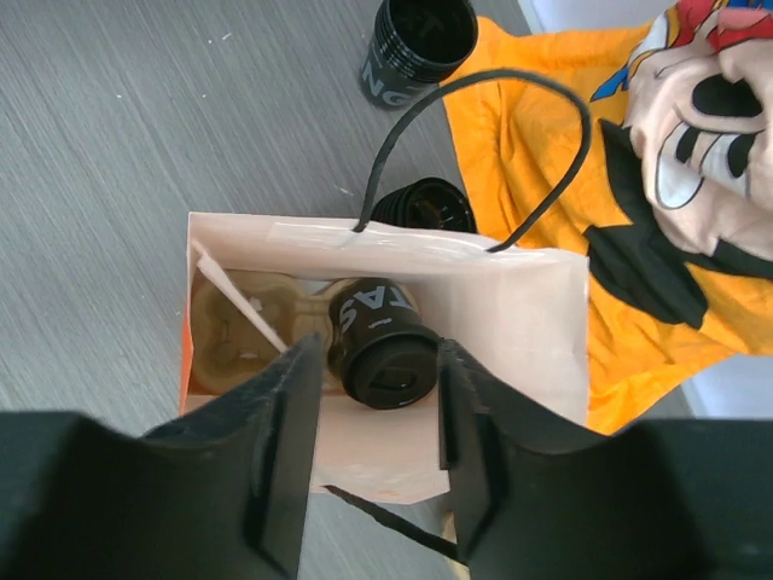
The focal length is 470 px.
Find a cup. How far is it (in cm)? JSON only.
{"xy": [423, 39], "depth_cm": 47.4}
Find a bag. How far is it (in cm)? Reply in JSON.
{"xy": [511, 302], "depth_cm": 32.3}
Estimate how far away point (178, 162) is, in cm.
44.1
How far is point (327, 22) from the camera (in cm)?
50.4
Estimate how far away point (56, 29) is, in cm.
41.2
